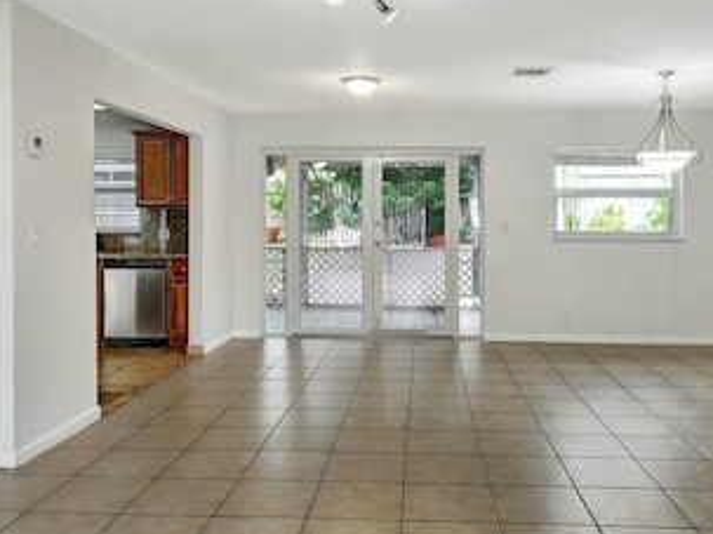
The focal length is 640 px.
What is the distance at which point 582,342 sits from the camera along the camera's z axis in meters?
6.41

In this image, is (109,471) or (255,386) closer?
(109,471)

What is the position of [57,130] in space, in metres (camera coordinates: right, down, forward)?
(-1.67, -0.78, 3.65)

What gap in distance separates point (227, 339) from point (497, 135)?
3488 mm

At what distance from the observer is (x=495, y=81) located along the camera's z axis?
492 centimetres

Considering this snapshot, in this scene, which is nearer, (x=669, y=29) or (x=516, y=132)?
(x=669, y=29)

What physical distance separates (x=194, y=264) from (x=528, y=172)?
3.44m

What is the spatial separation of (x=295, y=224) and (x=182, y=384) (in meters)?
2.29

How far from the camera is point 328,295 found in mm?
6927

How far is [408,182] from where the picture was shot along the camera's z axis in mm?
6679

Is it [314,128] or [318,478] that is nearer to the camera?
[318,478]

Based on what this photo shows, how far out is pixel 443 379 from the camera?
512 cm

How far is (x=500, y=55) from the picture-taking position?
4.15 metres

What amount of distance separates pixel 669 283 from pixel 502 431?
3431 mm

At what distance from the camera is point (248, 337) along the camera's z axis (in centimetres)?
685

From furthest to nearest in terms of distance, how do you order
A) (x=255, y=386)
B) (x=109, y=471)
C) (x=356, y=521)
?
(x=255, y=386) → (x=109, y=471) → (x=356, y=521)

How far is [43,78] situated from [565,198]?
16.0 feet

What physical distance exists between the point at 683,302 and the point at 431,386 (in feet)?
10.2

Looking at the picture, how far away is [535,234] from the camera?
6421mm

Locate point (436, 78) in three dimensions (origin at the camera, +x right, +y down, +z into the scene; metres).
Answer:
(0.64, -1.48, 4.85)

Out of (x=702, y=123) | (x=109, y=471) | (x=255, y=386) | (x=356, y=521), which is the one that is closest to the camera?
(x=356, y=521)

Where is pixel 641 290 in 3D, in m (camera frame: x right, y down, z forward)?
(2.92, 0.23, 6.34)

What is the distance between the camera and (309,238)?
270 inches
